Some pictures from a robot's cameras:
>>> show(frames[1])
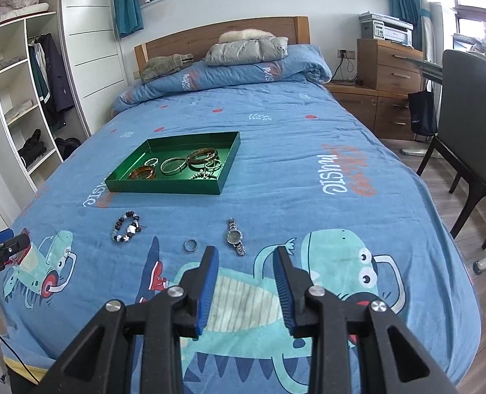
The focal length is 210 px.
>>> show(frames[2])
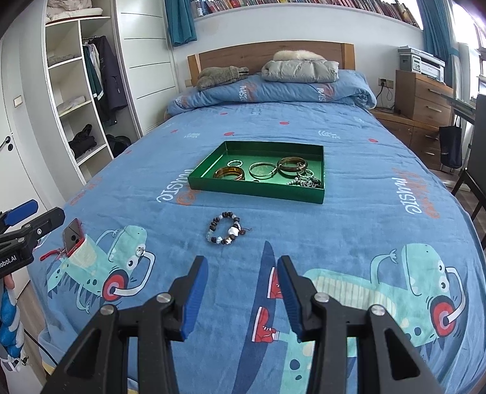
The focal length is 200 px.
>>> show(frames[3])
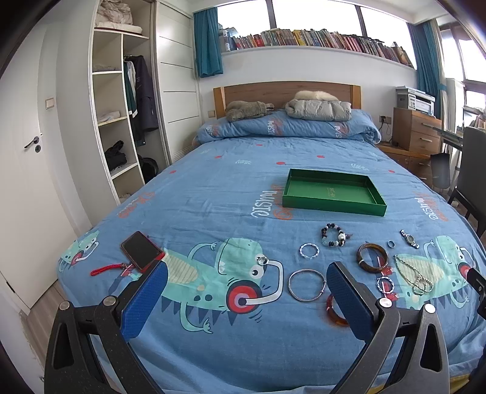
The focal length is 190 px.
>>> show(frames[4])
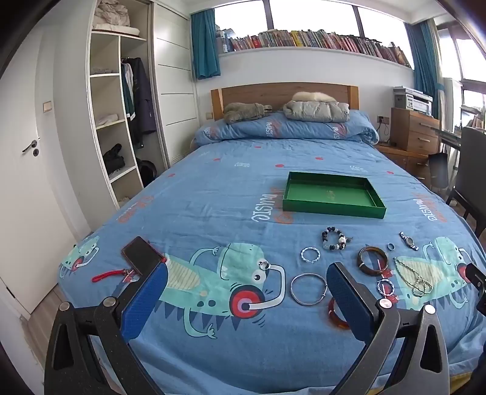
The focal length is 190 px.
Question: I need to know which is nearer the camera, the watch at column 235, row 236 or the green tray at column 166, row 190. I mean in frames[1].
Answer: The watch is closest.

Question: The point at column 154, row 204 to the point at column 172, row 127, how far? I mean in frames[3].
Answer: My estimate is 46.0 inches.

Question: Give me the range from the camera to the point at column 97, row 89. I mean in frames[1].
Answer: 52.0 inches from the camera.

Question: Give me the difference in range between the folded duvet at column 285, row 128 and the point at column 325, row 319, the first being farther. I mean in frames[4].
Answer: 43.8 inches farther.

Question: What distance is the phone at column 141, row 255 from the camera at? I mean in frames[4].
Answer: The camera is 16.2 inches from the phone at column 141, row 255.

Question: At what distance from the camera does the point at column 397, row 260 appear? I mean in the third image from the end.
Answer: The depth is 8.9 inches.

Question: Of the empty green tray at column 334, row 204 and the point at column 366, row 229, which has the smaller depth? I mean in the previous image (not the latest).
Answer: The nearer one is the point at column 366, row 229.

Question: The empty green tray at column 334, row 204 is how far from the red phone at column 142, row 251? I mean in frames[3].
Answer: Around 19.8 inches.

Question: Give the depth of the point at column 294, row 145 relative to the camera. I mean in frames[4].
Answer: The camera is 46.5 inches from the point at column 294, row 145.

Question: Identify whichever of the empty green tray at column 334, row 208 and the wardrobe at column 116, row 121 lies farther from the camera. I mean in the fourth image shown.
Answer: The more distant is the wardrobe.

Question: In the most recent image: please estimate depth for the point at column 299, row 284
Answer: 12.3 inches.

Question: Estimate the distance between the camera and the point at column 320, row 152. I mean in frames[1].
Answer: That's 18.6 inches.

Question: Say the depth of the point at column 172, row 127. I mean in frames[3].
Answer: I'd say 58.5 inches.

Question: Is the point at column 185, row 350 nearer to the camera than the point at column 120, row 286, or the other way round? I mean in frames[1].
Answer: That would be the point at column 185, row 350.

